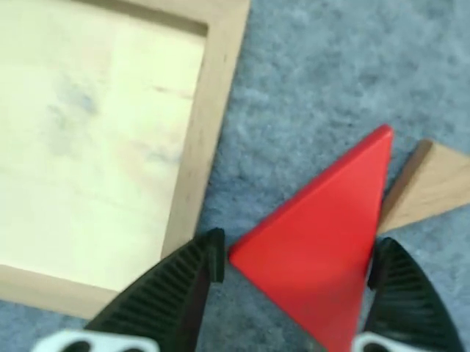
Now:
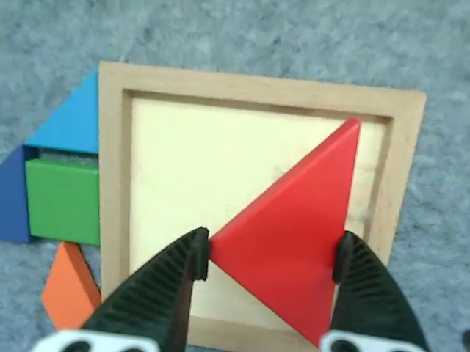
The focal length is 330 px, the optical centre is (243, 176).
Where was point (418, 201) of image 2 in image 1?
[246, 146]
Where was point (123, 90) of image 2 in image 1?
out of view
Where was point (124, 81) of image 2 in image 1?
out of view
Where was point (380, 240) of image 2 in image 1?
[189, 187]
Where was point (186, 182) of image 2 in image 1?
out of view
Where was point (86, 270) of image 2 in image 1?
out of view
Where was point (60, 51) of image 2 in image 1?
out of view
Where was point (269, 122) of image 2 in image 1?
[57, 10]
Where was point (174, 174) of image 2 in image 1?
out of view
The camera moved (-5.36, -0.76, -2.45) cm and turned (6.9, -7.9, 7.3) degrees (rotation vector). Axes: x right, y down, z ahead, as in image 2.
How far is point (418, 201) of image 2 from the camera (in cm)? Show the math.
Match in image 1: (246, 146)
Lens distortion: small
With the camera's turn undone = (246, 146) rotated by (-6.9, 7.9, -7.3) degrees = (290, 183)
Parallax in x = 290 - 418 = -128 px
Pixels from centre = 290 - 243 = 47 px
Depth = (focal length * move right - pixels from centre * move ahead) / parallax = (330 * (-5.36) - 47 * (-2.45)) / (-128) = (-1768.8 - (-115.15)) / (-128) = -1653.65 / (-128) = 12.9 cm
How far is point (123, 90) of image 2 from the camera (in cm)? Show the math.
Match in image 1: out of view, so can't triangulate
Depth ~ 12.8 cm
